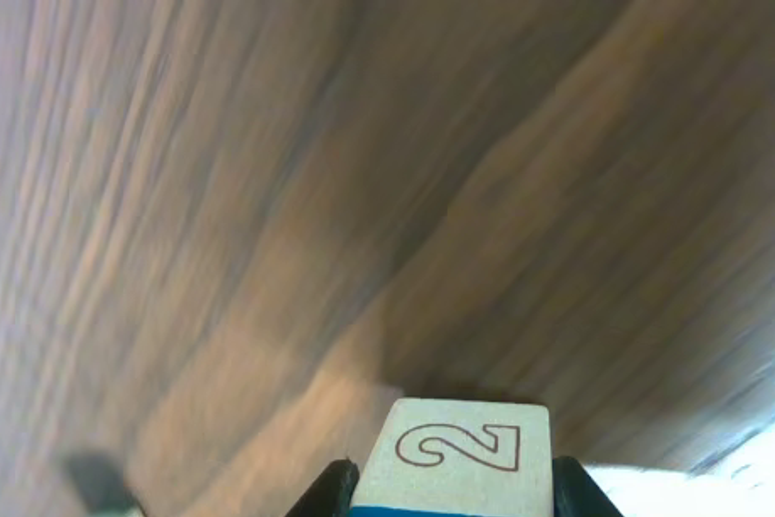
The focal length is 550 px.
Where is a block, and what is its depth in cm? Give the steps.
Pixel: (453, 495)
Edges: (352, 503), (552, 503)
Span in pixels = 552 − 352 = 200 px
Actual span ≈ 2.8 cm
Distance from the camera = focal length × actual span / span in pixels = 550 × 2.8 / 200 = 7.7 cm
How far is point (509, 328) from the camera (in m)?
0.097
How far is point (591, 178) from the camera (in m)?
0.084
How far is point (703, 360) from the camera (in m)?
0.086
